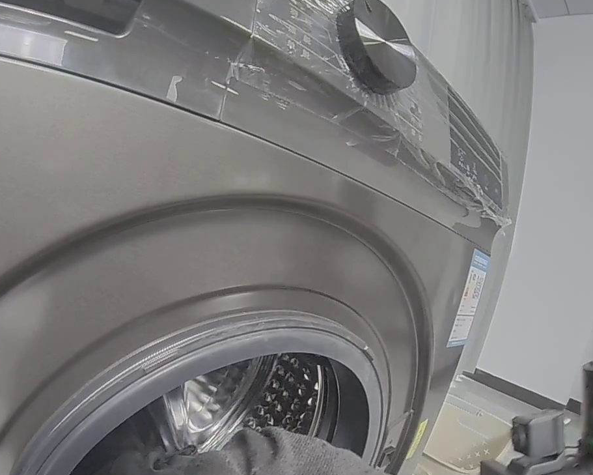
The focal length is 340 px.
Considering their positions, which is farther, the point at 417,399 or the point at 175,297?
the point at 417,399

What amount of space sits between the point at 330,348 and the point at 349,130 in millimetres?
140

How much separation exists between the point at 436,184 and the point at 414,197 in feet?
0.106

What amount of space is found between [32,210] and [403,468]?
451mm

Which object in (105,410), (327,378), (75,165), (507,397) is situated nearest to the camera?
(75,165)

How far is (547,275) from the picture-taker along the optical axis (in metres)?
1.970

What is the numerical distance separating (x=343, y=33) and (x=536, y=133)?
2656 mm

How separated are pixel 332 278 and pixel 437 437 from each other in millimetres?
915

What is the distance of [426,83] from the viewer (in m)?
0.242

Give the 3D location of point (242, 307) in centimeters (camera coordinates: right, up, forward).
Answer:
(-2.9, -3.8, 17.8)

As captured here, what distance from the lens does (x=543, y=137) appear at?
2.079 meters

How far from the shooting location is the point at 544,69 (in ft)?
6.923

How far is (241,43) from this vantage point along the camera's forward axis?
13.6 cm

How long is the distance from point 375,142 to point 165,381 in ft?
0.593

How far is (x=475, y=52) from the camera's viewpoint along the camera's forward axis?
1.473m

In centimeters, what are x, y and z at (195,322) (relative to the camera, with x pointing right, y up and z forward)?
(-5.0, -4.2, 16.0)

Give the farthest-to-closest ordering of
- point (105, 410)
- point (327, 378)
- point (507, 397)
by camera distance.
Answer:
point (507, 397)
point (327, 378)
point (105, 410)

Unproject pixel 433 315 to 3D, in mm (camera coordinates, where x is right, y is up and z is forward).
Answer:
(133, -73, 309)

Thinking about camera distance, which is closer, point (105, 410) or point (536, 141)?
point (105, 410)

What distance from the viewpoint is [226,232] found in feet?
0.536

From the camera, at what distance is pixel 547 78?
2.092 m

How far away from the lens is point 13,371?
10.6 cm

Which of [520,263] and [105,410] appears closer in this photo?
[105,410]
